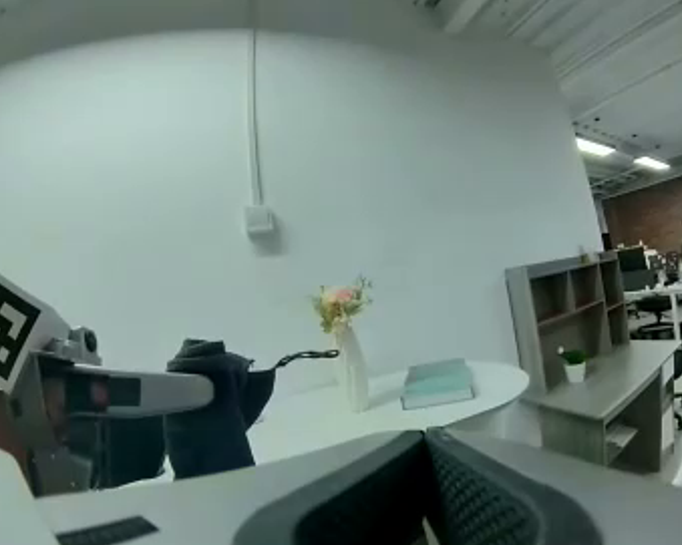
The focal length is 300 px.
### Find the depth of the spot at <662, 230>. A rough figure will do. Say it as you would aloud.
Three hundred thirty-nine centimetres

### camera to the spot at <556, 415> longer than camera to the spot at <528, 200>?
No

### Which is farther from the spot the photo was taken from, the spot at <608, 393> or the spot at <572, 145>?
The spot at <572, 145>

